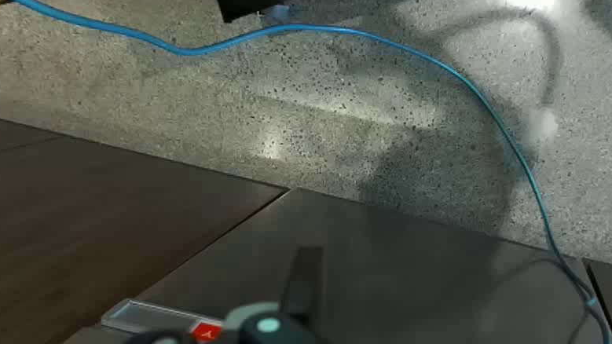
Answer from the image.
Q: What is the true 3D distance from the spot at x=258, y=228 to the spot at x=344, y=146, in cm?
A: approximately 34.5 cm
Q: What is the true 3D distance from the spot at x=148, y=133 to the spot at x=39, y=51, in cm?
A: approximately 30.8 cm
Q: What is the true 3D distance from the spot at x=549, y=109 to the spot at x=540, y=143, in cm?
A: approximately 6.6 cm
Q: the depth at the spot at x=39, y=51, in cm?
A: approximately 140.0 cm
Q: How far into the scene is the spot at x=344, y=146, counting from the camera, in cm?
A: approximately 121.8 cm
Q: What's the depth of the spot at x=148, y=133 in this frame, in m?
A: approximately 1.362 m
